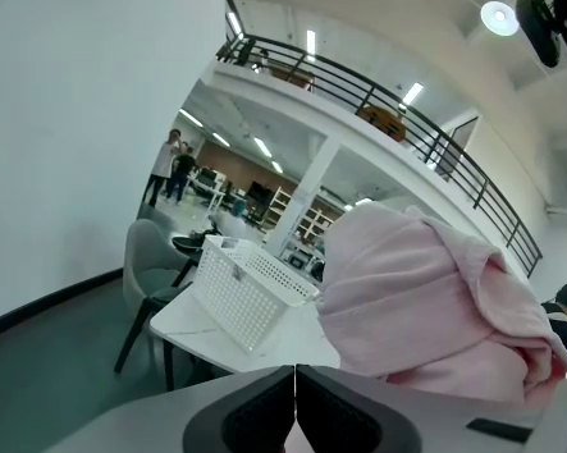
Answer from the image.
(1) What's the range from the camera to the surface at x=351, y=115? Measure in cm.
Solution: The surface at x=351, y=115 sits about 268.7 cm away.
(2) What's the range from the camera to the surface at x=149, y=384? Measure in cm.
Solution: The surface at x=149, y=384 sits about 77.4 cm away.
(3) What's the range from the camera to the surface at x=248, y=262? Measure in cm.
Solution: The surface at x=248, y=262 sits about 77.3 cm away.
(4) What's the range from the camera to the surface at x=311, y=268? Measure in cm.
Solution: The surface at x=311, y=268 sits about 326.6 cm away.
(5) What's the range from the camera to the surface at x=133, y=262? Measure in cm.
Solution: The surface at x=133, y=262 sits about 73.0 cm away.
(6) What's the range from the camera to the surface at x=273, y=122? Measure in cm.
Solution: The surface at x=273, y=122 sits about 416.2 cm away.
